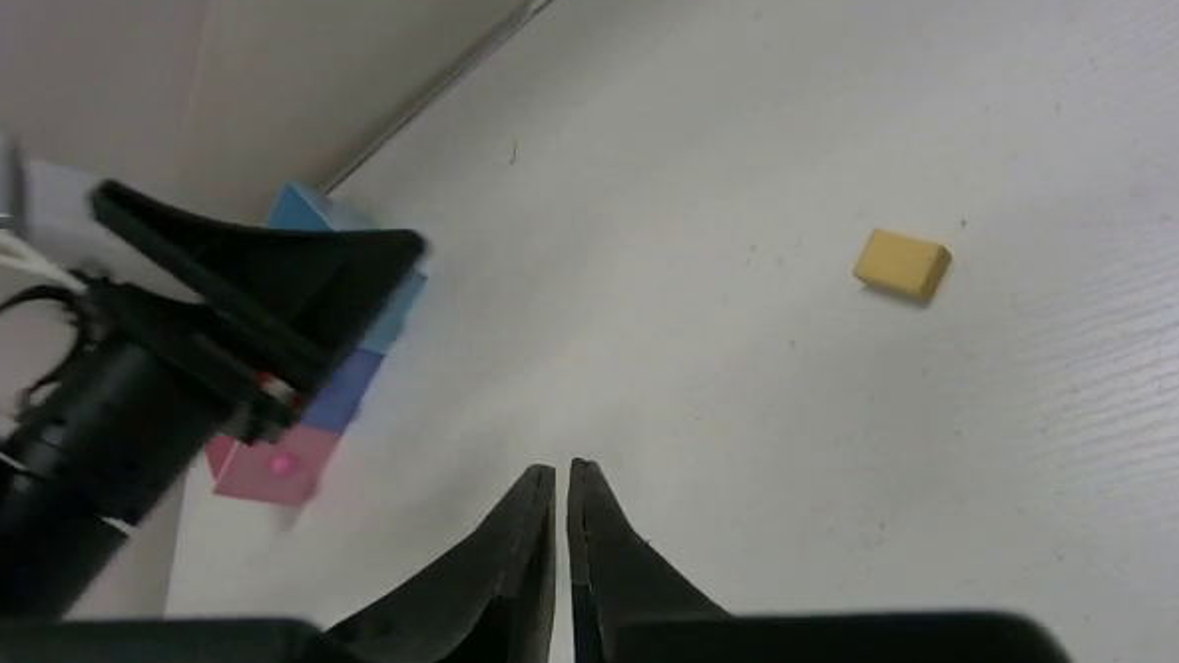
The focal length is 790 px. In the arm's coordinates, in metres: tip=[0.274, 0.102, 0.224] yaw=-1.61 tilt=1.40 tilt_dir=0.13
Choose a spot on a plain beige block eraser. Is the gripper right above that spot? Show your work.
Plain beige block eraser: at (899, 263)
Spot straight below the gripper: (971, 608)
Gap right in the picture ≈ 0.007 m (measured parallel to the ground, though from here the point appears left of the landing spot)
Gap up in the picture ≈ 0.135 m
Picture right, in the arm's axes = (cos(yaw), sin(yaw)) = (cos(-1.61), sin(-1.61)) = (-0.039, -0.999)
Picture up, in the arm's axes = (-sin(yaw), cos(yaw)) = (0.999, -0.039)
Move = gap right × picture right + gap up × picture up = 0.007 × (-0.039, -0.999) + 0.135 × (0.999, -0.039) = (0.135, -0.012) m
Target = tip + move = (0.274, 0.102) + (0.135, -0.012) = (0.409, 0.090) m
Length of the move = √(0.135² + (-0.012)²) = 0.136 m
Lined up (within 0.02 m)? 0.136 ≥ 0.02, so no
